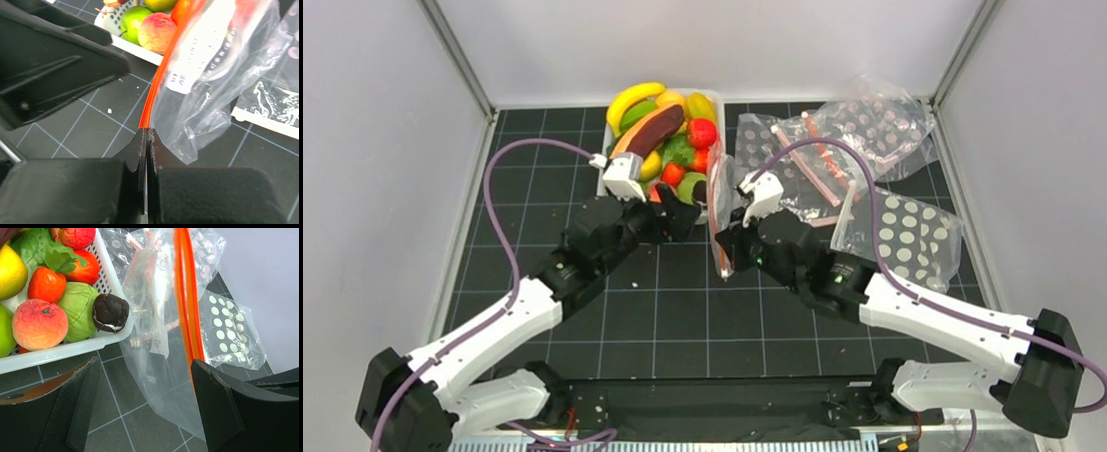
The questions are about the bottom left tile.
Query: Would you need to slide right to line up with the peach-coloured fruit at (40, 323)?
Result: No.
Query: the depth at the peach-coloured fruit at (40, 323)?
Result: 8.2 inches.
